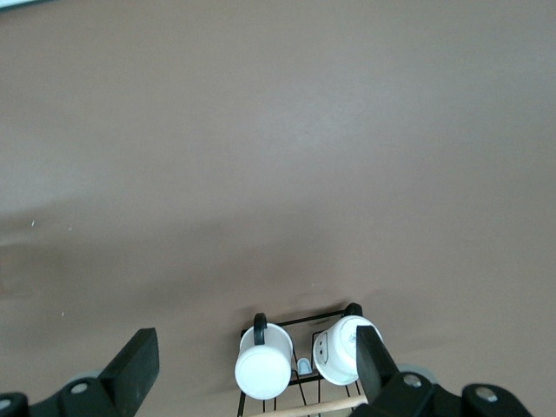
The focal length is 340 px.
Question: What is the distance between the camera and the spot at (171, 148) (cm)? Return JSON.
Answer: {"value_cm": 61}

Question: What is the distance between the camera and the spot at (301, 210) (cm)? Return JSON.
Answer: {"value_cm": 63}

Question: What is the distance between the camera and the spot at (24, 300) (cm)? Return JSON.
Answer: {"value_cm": 65}

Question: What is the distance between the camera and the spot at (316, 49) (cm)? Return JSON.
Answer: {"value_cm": 58}

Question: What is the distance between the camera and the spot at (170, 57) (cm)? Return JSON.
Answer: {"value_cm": 58}

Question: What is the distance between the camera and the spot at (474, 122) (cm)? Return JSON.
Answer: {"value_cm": 60}

